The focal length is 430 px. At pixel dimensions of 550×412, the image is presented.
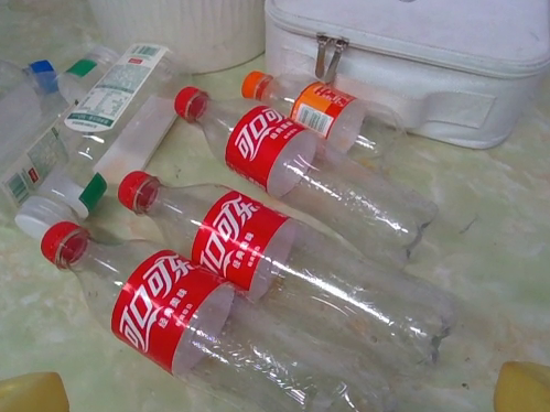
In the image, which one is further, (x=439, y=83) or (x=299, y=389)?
(x=439, y=83)

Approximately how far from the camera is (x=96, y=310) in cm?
25.2

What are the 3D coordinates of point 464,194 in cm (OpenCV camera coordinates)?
(16.3, -1.0, 37.1)

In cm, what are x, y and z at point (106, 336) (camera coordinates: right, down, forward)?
(-11.4, 8.8, 28.4)

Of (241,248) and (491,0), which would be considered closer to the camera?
(241,248)

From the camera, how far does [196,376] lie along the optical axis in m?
0.23

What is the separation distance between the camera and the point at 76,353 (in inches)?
10.87

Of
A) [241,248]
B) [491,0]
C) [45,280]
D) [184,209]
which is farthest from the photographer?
[491,0]

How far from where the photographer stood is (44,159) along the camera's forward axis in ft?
1.11

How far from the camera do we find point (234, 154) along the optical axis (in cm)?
33.8

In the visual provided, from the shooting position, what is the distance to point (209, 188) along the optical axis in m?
0.29

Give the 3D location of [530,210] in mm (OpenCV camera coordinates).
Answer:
(215, 4, 360)

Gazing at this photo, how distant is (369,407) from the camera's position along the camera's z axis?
0.700ft

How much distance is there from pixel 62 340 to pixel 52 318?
2.0 cm

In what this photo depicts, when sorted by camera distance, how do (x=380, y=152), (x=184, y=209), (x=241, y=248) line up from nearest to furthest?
(x=241, y=248), (x=184, y=209), (x=380, y=152)

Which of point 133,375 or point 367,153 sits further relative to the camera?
point 367,153

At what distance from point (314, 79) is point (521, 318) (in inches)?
9.91

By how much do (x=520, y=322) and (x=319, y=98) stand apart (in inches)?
8.91

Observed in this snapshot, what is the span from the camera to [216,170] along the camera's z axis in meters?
0.39

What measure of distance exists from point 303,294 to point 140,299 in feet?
0.34

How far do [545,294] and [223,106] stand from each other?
0.946ft

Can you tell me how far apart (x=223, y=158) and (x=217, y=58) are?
16.9 cm

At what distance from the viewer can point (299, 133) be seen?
32.6 cm
